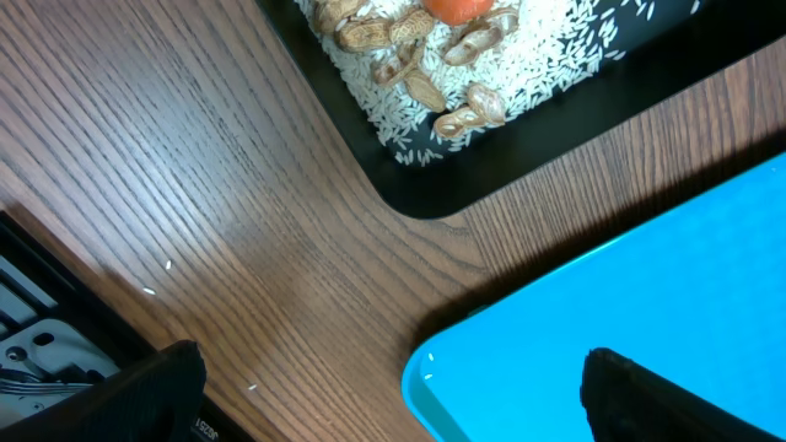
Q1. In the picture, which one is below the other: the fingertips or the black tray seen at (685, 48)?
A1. The fingertips.

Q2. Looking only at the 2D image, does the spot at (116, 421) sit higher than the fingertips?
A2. No.

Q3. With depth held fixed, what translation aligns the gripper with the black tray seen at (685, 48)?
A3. 126mm right / 65mm up.

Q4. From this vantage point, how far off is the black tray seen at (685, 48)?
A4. 170mm.

